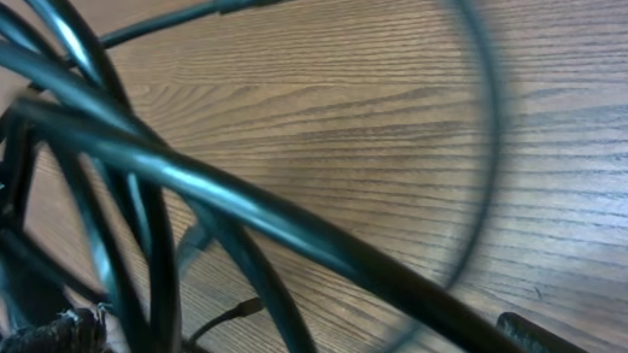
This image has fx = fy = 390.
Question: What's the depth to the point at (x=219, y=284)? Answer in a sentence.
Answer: The point at (x=219, y=284) has a depth from the camera of 35.1 centimeters.

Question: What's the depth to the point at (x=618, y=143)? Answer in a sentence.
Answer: The point at (x=618, y=143) has a depth from the camera of 20.1 centimeters.

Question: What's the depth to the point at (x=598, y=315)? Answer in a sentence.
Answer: The point at (x=598, y=315) has a depth from the camera of 19.2 centimeters.

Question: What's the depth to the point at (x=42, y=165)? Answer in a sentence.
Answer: The point at (x=42, y=165) has a depth from the camera of 67.0 centimeters.

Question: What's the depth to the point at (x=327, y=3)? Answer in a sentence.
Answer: The point at (x=327, y=3) has a depth from the camera of 33.9 centimeters.

